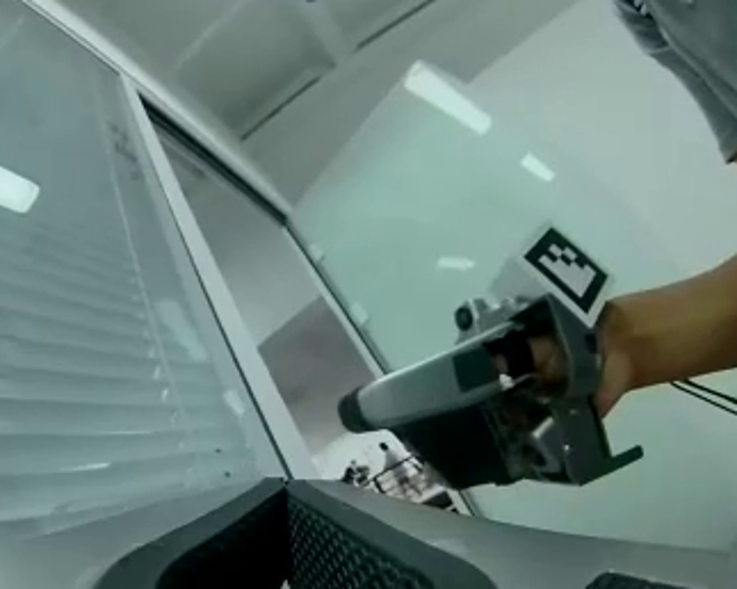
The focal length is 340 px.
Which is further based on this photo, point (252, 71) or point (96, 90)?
point (252, 71)

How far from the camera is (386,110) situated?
157.9 centimetres

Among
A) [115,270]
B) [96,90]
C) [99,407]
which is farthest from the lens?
[96,90]

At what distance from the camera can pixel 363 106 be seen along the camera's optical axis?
2.388 metres

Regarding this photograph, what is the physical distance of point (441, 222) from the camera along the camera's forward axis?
1421 millimetres

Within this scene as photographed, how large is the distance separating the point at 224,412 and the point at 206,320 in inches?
4.46

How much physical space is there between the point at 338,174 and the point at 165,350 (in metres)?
1.494

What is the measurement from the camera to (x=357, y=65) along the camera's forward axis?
2496 millimetres

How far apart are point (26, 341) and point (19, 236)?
0.102 m

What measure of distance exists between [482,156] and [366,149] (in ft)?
1.721

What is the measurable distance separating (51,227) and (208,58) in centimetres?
268.4

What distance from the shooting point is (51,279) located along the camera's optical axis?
0.641 ft

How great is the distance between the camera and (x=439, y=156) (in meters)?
1.458

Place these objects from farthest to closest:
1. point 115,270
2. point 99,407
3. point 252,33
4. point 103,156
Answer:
point 252,33
point 103,156
point 115,270
point 99,407

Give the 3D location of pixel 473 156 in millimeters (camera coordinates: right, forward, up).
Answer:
(445, 1408, 561)

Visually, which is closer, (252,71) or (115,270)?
(115,270)

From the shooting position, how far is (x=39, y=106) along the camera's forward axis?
279mm

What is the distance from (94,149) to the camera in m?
0.344

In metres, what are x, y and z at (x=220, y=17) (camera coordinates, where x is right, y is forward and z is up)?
(-0.912, 1.909, 1.989)

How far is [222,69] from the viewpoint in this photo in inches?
88.55

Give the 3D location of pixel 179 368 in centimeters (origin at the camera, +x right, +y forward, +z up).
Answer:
(-17.0, 27.6, -6.8)

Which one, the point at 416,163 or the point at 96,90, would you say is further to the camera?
the point at 416,163

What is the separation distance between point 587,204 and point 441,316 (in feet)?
2.263
